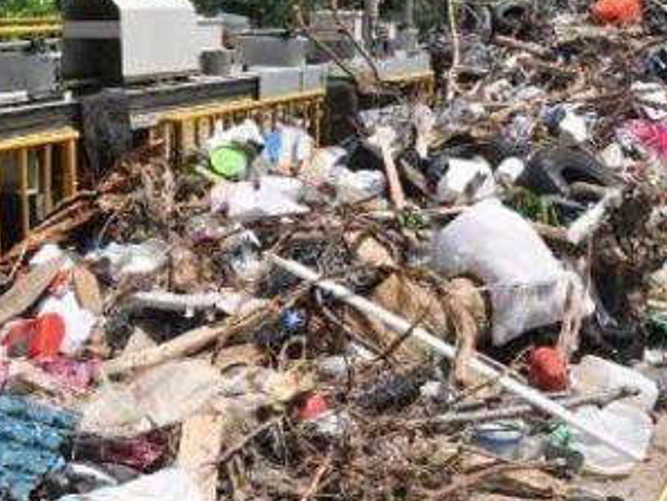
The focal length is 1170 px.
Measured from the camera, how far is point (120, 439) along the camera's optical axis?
537 cm

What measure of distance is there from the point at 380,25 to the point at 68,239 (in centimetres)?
876

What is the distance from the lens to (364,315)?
6.95 metres

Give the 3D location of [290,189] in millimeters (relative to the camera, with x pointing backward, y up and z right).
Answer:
(-9128, 467, -335)

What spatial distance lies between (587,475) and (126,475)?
7.93 feet

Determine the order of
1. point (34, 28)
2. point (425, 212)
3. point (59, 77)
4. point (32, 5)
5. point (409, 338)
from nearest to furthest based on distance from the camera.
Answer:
point (409, 338)
point (425, 212)
point (59, 77)
point (34, 28)
point (32, 5)

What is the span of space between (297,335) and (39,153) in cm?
350

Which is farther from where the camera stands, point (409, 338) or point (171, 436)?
point (409, 338)

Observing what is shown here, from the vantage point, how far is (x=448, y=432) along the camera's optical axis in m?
6.14

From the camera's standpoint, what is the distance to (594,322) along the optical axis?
7503 mm

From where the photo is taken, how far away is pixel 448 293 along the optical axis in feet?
23.2

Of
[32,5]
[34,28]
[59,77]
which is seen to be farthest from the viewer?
[32,5]

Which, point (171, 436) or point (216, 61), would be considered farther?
point (216, 61)

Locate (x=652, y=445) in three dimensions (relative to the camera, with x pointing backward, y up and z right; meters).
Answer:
(-6.66, -1.09, 1.75)

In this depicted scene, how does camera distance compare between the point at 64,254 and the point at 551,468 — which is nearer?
the point at 551,468

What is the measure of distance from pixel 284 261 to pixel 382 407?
1443 mm

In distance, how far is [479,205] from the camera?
25.7 feet

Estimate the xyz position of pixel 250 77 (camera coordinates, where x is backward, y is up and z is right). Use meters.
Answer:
(-12.57, 1.83, -0.89)

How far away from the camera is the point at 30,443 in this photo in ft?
17.3

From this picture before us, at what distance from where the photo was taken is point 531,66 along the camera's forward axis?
15676mm

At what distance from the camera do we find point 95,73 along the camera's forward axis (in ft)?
36.5

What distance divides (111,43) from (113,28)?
17 centimetres

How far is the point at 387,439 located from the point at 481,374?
1008 millimetres
